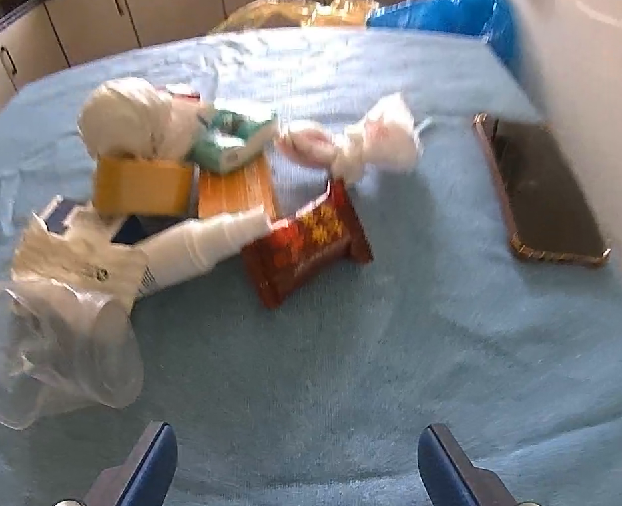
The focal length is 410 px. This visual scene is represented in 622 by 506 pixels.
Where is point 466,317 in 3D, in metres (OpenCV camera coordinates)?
(0.094, 0.037, 0.233)

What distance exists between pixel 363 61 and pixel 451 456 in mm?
456

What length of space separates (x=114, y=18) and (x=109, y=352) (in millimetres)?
1642

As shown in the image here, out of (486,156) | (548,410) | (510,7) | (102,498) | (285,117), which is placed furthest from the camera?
(510,7)

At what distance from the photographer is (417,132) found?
13.82 inches

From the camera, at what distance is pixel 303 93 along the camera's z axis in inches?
15.71

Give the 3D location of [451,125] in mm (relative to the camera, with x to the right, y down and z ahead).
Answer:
(131, -123, 359)

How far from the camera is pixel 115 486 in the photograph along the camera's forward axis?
7.1cm

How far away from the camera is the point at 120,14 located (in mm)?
1305

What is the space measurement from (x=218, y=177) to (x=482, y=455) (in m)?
0.24

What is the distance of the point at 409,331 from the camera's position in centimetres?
22.8

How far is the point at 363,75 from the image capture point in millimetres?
423

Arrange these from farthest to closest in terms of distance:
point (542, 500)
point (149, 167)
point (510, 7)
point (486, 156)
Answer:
point (510, 7) > point (486, 156) > point (149, 167) > point (542, 500)

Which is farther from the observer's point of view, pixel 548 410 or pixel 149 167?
pixel 149 167

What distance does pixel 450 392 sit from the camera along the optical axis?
20.3cm

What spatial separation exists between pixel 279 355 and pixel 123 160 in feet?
0.54

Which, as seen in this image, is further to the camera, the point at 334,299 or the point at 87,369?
the point at 334,299

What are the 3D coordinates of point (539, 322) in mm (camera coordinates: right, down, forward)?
(145, 38, 228)

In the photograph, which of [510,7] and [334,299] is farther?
[510,7]

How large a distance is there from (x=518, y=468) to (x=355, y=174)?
224 millimetres

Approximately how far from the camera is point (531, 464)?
0.17 meters

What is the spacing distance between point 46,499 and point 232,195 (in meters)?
0.23

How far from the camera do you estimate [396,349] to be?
221 millimetres
